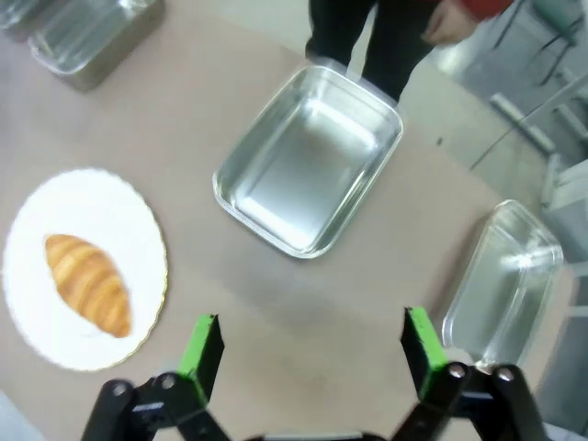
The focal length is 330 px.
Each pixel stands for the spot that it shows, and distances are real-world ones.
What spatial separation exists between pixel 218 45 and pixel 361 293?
1.173 feet

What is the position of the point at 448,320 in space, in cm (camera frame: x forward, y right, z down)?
(29.4, 15.2, 9.2)

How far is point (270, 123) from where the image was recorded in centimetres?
34.1

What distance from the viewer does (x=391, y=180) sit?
371 mm

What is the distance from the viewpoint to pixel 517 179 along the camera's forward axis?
55.00 inches

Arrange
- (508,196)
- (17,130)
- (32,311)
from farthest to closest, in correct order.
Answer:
(508,196)
(17,130)
(32,311)

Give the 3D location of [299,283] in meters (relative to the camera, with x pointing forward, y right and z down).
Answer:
(0.340, 0.005, 0.058)

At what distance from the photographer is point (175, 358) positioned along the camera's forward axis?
0.31 meters

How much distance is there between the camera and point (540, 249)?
1.113ft

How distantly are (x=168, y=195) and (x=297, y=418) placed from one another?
278 mm

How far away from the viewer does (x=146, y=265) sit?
1.045 feet

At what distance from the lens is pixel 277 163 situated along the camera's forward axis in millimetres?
361

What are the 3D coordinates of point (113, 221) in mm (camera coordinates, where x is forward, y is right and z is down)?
(325, -198, -6)

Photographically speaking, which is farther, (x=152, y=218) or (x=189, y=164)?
(x=189, y=164)

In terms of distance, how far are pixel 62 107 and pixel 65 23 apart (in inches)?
7.09

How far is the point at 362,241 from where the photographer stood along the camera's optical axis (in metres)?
0.35

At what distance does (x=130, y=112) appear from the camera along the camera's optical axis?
358 mm

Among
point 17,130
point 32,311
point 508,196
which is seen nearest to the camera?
point 32,311

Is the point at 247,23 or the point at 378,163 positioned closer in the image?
the point at 378,163

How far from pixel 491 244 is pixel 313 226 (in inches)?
9.08

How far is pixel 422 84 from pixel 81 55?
1.51m

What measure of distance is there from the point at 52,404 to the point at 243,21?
5.684 feet
